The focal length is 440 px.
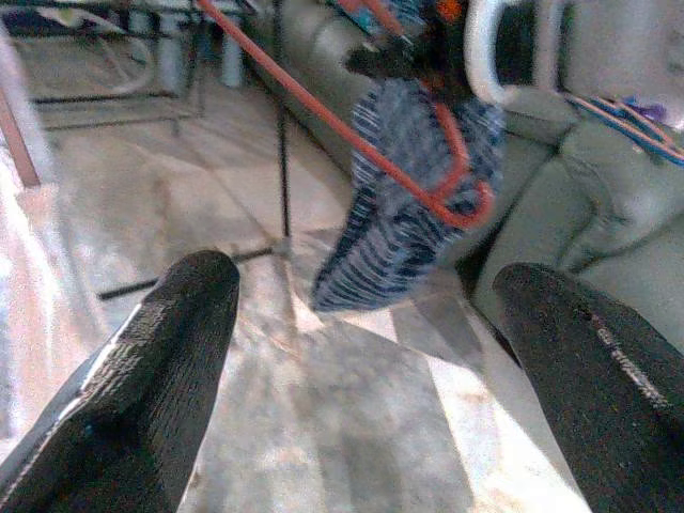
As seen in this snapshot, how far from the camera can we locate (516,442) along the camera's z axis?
3.205ft

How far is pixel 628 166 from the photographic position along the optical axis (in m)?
0.808

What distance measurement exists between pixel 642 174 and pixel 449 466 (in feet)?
2.278

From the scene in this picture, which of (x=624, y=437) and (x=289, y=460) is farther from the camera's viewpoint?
(x=289, y=460)

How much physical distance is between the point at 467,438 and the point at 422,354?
0.693 ft

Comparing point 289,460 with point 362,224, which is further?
point 289,460

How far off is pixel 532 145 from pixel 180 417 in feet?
3.244

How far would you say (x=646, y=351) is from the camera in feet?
0.210

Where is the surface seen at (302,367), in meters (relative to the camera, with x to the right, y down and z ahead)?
(-0.090, 0.238, 0.947)

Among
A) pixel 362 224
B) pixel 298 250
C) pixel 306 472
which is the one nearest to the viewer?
pixel 362 224

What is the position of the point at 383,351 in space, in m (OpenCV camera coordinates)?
(0.093, 0.221, 1.030)

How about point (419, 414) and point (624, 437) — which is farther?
point (419, 414)

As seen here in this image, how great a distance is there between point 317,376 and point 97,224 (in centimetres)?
62.6

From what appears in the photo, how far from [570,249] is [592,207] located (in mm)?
98

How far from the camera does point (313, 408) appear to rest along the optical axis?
2.945ft

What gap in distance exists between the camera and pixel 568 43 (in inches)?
8.10

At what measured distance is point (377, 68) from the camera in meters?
0.272

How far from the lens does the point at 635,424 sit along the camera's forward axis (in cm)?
6.1

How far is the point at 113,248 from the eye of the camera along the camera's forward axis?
0.982 metres

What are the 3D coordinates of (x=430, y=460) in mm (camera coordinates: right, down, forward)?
(180, 421, 898)

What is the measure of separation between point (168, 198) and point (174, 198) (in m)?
0.016

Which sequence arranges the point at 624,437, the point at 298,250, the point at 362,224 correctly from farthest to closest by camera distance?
the point at 298,250 > the point at 362,224 > the point at 624,437

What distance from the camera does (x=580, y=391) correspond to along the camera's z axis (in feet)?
0.235
